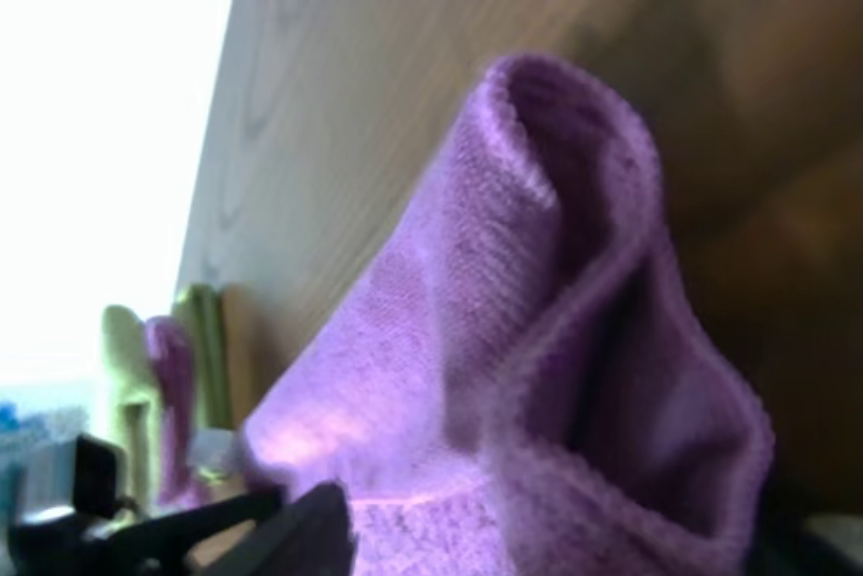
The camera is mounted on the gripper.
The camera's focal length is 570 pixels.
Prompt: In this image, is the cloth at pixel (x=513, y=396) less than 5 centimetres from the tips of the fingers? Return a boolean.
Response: True

